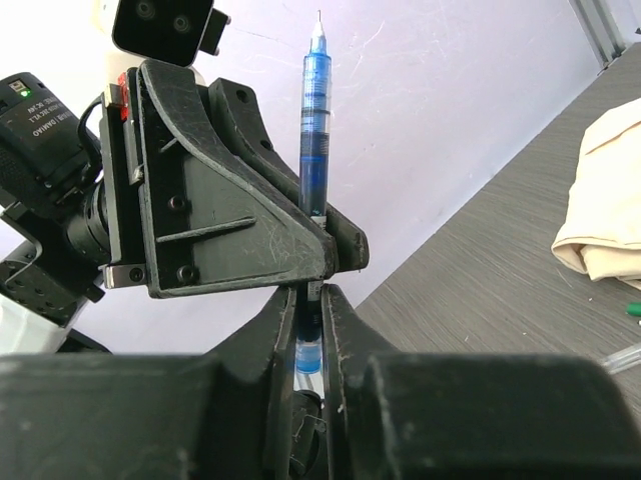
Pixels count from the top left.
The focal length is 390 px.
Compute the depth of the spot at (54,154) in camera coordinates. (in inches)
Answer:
8.3 in.
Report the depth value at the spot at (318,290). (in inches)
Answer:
5.4 in.
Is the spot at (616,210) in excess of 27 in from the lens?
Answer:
No.
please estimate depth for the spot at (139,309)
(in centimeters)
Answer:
68.0 cm.
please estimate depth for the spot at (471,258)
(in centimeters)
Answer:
56.7 cm.
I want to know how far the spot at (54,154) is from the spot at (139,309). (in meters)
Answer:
0.522 m.
